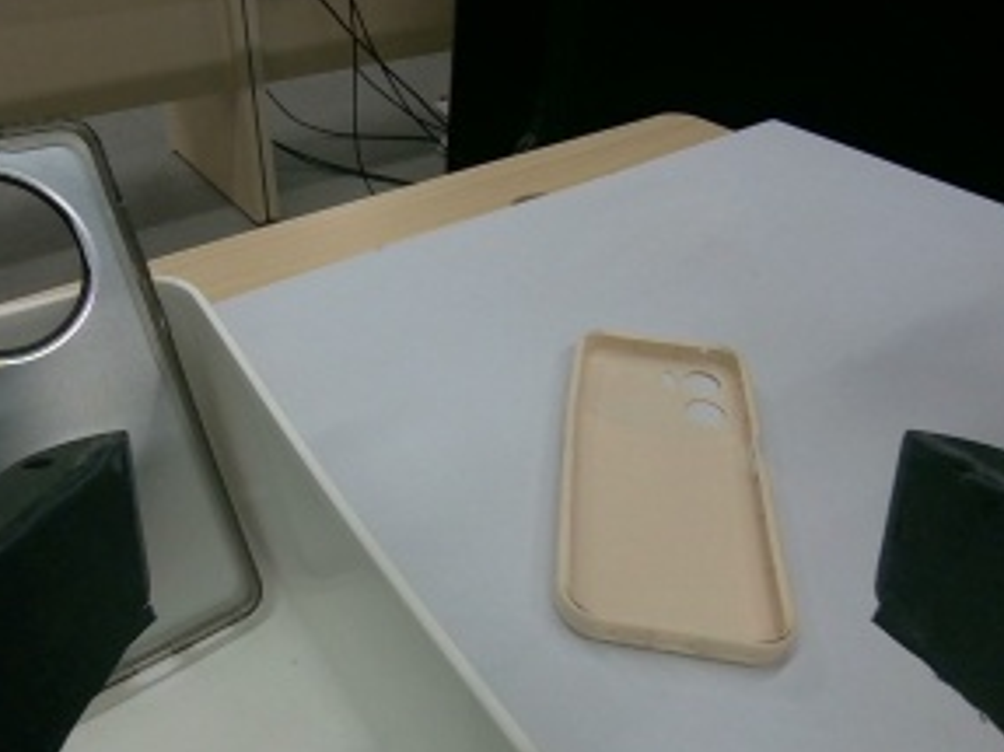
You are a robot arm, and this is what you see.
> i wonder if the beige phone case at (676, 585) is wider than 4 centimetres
yes
